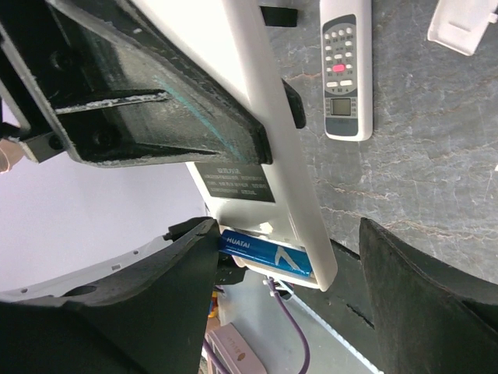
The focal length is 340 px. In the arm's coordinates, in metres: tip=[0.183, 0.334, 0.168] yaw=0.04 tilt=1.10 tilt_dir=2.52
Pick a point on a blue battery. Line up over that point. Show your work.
Blue battery: pixel (256, 249)
Going straight down, the gripper lands at: (289, 226)
Offset right in the image ≈ -0.003 m
Offset up in the image ≈ -0.009 m
Image right, in the arm's axes = (cos(yaw), sin(yaw)) = (cos(0.04), sin(0.04)) = (0.999, 0.040)
Image up, in the arm's axes = (-sin(yaw), cos(yaw)) = (-0.040, 0.999)
Move = offset right × image right + offset up × image up = -0.003 × (0.999, 0.040) + (-0.009) × (-0.040, 0.999) = (-0.003, -0.009) m
Target = tip + move = (0.183, 0.334) + (-0.003, -0.009) = (0.180, 0.325) m
Distance to move = √((-0.003)² + (-0.009)²) = 0.009 m
Lined up already (within 0.02 m)? 0.009 < 0.02, so yes
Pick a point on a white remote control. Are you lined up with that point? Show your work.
White remote control: pixel (345, 103)
Going straight down, the gripper lands at: (289, 226)
Offset right in the image ≈ -0.121 m (as if seen from straight overhead; perspective puts the point's pixel right of the landing spot)
Offset up in the image ≈ 0.042 m
Image right, in the arm's axes = (cos(yaw), sin(yaw)) = (cos(0.04), sin(0.04)) = (0.999, 0.040)
Image up, in the arm's axes = (-sin(yaw), cos(yaw)) = (-0.040, 0.999)
Move = offset right × image right + offset up × image up = -0.121 × (0.999, 0.040) + 0.042 × (-0.040, 0.999) = (-0.123, 0.037) m
Target = tip + move = (0.183, 0.334) + (-0.123, 0.037) = (0.060, 0.371) m
Distance to move = √((-0.123)² + 0.037²) = 0.128 m
Lined up (within 0.02 m)? 0.128 ≥ 0.02, so no
